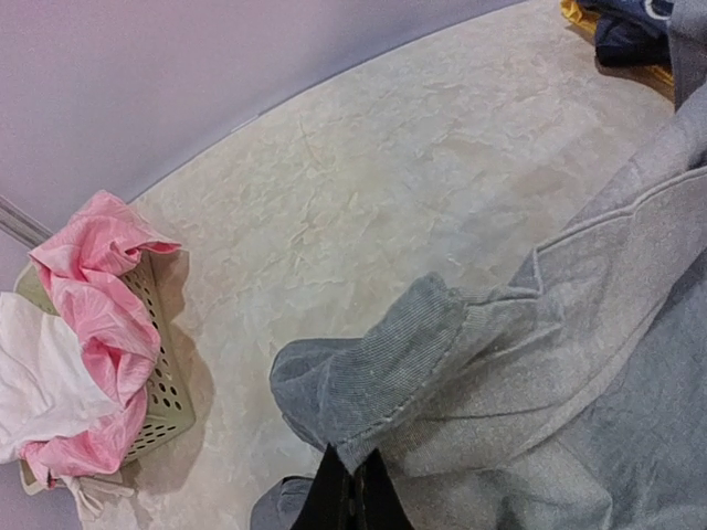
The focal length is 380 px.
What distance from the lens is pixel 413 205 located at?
33.4 centimetres

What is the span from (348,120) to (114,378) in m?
0.352

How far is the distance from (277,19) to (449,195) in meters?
0.308

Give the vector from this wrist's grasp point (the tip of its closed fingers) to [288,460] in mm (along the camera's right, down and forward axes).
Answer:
(-49, 105, 170)

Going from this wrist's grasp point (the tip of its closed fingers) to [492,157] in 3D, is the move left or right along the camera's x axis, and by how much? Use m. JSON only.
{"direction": "right", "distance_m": 0.135}

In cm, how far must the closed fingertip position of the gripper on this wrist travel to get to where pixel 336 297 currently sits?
22.5

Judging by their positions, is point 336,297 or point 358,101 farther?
point 358,101

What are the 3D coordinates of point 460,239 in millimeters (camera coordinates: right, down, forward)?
(92, -17, 306)

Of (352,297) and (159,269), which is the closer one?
(352,297)

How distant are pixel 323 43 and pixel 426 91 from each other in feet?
0.529

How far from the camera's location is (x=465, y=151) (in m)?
0.345

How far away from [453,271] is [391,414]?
22.8 cm

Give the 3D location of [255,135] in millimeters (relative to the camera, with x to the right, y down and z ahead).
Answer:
(-122, -159, 454)

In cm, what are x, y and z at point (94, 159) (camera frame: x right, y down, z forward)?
(-36.3, -14.1, 43.5)

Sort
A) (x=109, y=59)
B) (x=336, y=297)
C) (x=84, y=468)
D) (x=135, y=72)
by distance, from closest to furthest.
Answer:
(x=84, y=468) → (x=336, y=297) → (x=109, y=59) → (x=135, y=72)

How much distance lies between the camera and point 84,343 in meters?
0.209

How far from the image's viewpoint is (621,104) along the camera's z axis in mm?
316

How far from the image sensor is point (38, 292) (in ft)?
1.242

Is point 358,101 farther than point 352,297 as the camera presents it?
Yes

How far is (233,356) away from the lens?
0.319 m

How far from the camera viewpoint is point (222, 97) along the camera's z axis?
45.4cm

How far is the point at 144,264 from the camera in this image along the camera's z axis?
385 millimetres

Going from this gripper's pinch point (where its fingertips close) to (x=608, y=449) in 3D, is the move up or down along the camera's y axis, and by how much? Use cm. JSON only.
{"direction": "down", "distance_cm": 6.6}

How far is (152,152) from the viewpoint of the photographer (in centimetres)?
47.3

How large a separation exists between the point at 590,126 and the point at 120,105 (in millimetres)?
552

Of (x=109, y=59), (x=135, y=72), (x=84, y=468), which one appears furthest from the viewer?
(x=135, y=72)

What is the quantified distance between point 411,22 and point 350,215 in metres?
0.328
